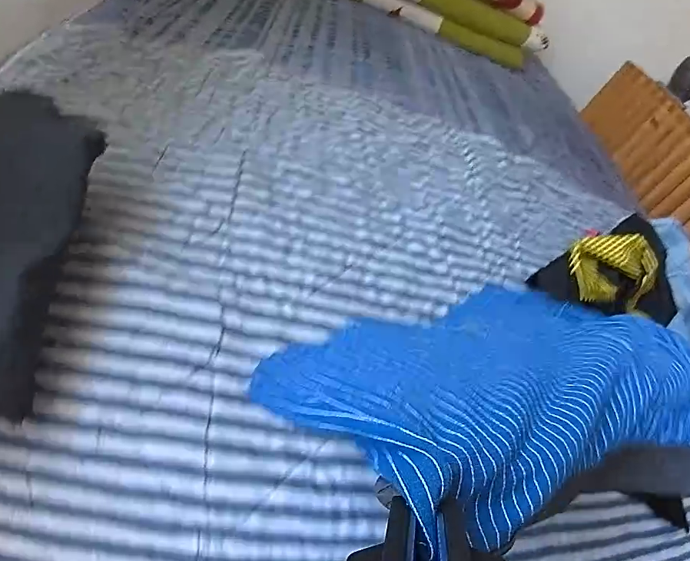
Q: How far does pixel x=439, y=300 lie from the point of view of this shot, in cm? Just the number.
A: 52.5
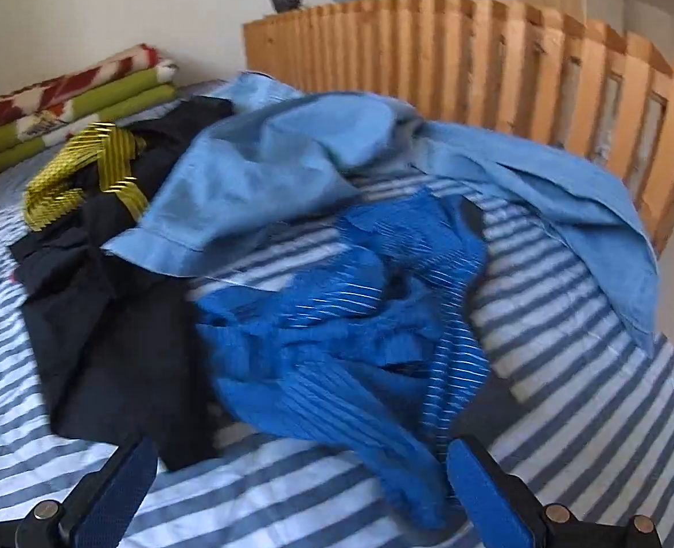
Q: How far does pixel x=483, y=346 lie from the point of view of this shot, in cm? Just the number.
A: 23.0
